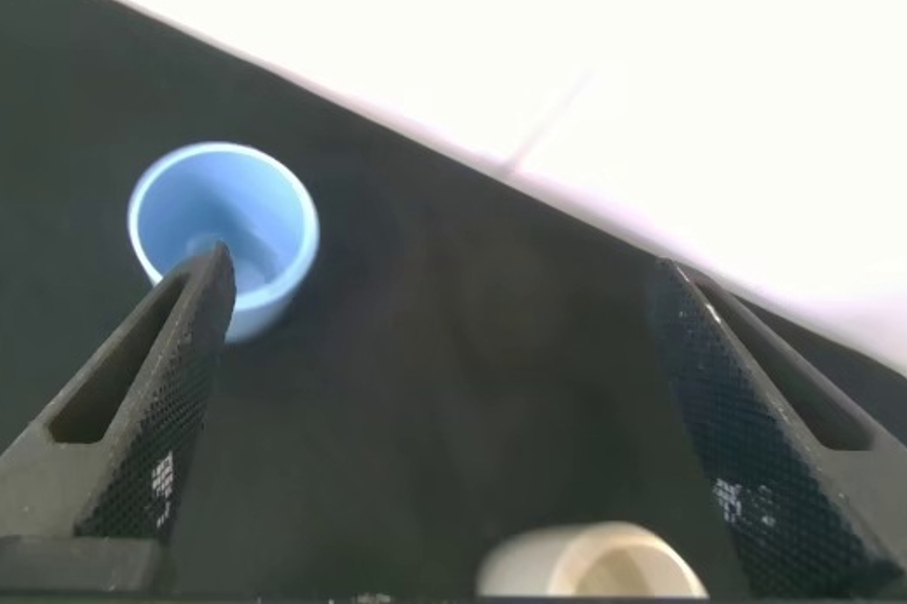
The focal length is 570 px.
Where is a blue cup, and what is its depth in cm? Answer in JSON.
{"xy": [216, 194], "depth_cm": 27.2}
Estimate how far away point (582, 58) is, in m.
0.347
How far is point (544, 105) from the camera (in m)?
0.382
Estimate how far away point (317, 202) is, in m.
0.369
